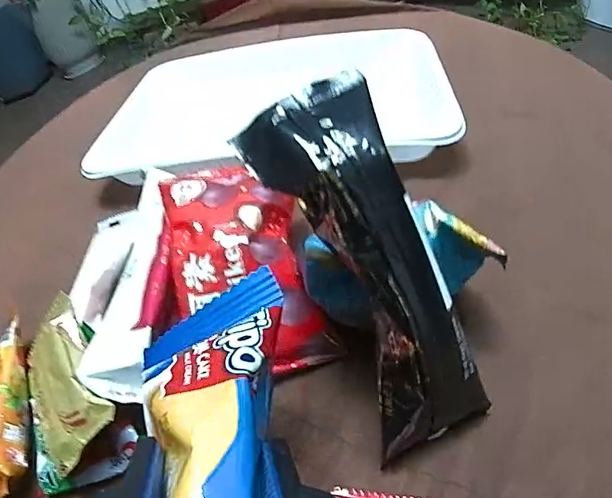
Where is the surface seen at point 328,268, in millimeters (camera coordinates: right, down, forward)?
(8, 7, 174)

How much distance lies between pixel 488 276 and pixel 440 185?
0.075m

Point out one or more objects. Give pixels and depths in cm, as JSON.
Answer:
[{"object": "orange bar", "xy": [3, 412], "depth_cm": 18.0}, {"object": "tall black bag", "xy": [384, 278], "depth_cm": 14.4}, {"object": "red bag", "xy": [229, 253], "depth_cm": 19.6}, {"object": "white tray", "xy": [234, 92], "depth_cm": 40.7}]

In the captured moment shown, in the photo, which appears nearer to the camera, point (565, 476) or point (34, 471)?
point (565, 476)

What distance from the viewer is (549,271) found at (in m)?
0.224

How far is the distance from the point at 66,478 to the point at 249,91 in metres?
0.343

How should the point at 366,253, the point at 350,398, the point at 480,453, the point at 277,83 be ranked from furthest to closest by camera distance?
the point at 277,83, the point at 350,398, the point at 480,453, the point at 366,253

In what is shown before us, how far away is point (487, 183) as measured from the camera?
0.908 ft

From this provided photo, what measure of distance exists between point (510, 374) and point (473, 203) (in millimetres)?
112

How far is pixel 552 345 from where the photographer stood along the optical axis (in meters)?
0.195

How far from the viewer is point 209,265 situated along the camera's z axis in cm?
19.3

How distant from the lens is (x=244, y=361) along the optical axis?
0.125 meters

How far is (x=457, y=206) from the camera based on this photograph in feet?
0.874

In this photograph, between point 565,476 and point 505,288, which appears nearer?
point 565,476

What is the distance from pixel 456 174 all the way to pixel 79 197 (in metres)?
0.287

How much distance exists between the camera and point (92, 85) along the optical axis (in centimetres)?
198.7

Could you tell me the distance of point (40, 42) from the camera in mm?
2045

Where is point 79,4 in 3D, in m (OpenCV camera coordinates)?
(-1.020, -1.266, 1.904)
